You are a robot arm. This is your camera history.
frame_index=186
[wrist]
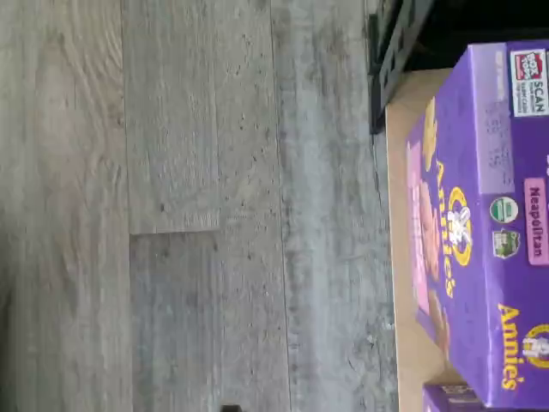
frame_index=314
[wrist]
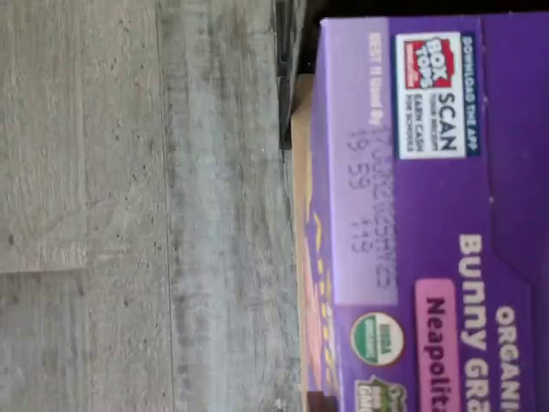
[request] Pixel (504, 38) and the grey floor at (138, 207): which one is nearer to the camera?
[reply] pixel (504, 38)
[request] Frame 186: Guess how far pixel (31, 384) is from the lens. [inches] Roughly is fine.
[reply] 19
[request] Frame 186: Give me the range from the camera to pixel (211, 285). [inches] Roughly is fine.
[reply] 19
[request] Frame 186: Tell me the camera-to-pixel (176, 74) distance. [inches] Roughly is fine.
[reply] 19
